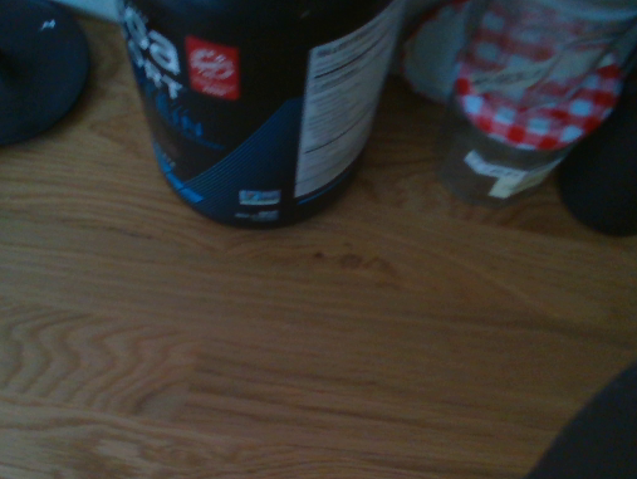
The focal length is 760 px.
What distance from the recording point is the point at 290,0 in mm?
265

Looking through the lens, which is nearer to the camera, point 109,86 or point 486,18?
point 486,18

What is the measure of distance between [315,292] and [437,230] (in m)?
0.084

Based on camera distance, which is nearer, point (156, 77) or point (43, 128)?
point (156, 77)

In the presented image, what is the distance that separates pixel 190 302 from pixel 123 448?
8.7 cm

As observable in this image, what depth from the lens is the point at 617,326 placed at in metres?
0.454

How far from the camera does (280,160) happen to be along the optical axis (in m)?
0.363

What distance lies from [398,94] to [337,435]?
21.9cm

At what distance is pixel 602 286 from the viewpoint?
1.514 feet

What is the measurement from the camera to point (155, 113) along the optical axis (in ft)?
1.161

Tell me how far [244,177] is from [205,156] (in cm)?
2.3

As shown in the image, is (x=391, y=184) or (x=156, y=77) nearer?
(x=156, y=77)

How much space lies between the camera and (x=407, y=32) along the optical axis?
1.528 feet

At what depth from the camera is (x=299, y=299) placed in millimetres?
443

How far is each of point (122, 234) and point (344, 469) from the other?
18.6 centimetres

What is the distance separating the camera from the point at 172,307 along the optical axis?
435 mm

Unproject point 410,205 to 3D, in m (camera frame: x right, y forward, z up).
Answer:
(0.056, 0.468, 0.021)

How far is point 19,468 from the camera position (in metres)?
0.400

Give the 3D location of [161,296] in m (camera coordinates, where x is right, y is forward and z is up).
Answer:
(-0.091, 0.437, -0.033)

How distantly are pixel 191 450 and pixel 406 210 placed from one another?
0.189 meters

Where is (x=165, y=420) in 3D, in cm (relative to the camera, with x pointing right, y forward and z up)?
(-8.4, 41.4, -9.9)
